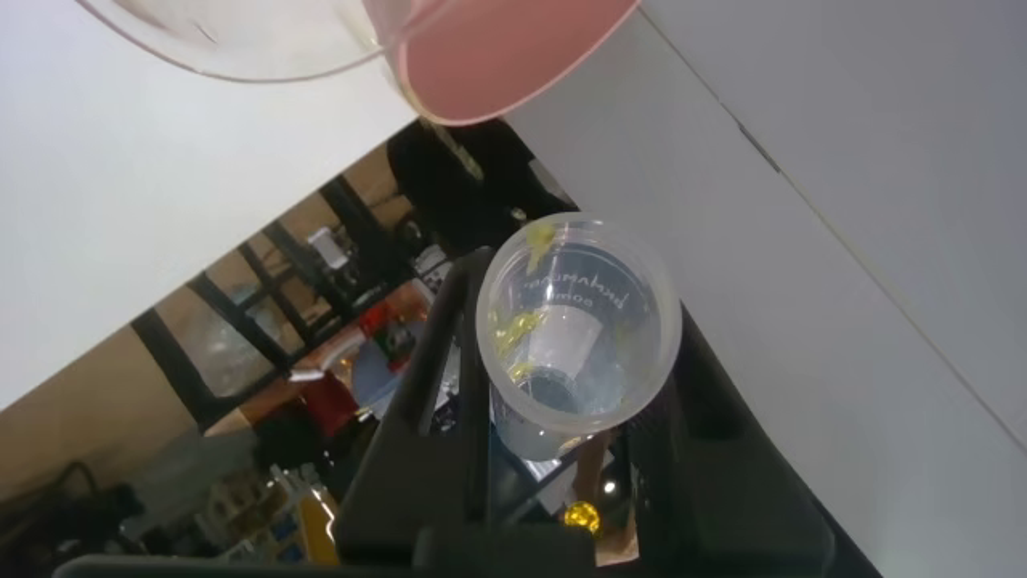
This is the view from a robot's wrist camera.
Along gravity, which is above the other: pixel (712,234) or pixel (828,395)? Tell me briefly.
Pixel (828,395) is higher.

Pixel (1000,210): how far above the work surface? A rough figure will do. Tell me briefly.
Its height is 27 centimetres.

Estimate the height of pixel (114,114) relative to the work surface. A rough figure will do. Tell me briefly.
Its height is 0 centimetres.

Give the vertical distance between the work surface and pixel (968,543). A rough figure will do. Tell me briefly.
Its height is 53 centimetres.

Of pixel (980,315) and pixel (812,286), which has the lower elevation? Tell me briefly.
It's pixel (812,286).

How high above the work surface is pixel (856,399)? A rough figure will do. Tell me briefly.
It's 38 centimetres up.

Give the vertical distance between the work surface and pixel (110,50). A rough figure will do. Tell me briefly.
Its height is 0 centimetres.

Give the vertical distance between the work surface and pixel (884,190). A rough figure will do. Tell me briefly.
Its height is 23 centimetres.

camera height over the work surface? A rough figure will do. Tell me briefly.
It's 17 centimetres up.

